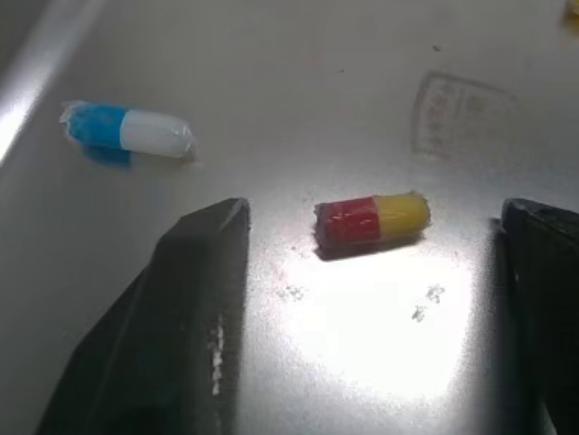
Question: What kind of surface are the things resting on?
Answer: They are resting on a smooth, shiny grey surface that looks like metal.

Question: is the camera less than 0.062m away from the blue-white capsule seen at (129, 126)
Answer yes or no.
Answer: No.

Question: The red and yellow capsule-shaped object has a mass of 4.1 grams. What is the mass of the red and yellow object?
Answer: Its mass is 4.1 grams.

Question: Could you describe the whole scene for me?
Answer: A red and yellow capsule-shaped object lies on a shiny grey surface between two dark gripper fingers, with a blue and white one off to the upper left. A bright reflection glows on the surface near the bottom, and there is a faint stamp-like mark toward the upper right. A bit of something yellowish just peeks in at the top right corner.

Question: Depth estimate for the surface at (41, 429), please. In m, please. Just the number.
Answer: 0.07

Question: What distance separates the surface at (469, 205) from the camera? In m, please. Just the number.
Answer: 0.11

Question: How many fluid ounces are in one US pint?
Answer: There are 16 US fluid ounces in one US pint.

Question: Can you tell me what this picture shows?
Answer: Two capsule-shaped objects, one blue and white and the other red and yellow, lie on a grey surface with dark gripper fingers at the edges of the view.

